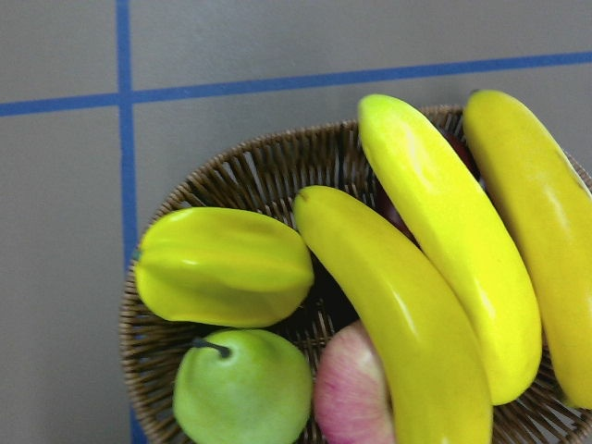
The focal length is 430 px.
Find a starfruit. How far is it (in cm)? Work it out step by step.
Position in the image: (228, 267)
Edge pixels: (136, 258), (312, 275)
Apparent span = √((312 - 136)² + (275 - 258)²) = 177 px
True span ≈ 8.7 cm
Depth = focal length × true span / apparent span = 430 × 8.7 / 177 = 21.1 cm
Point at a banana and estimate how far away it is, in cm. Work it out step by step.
Position in the image: (413, 318)
Edge pixels: (367, 329), (450, 289)
Apparent span = √((450 - 367)² + (329 - 289)²) = 92 px
True span ≈ 3.8 cm
Depth = focal length × true span / apparent span = 430 × 3.8 / 92 = 17.8 cm
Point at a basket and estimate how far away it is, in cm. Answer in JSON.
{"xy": [257, 176], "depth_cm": 25.3}
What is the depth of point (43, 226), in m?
0.29
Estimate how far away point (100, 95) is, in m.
0.30
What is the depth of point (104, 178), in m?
0.29
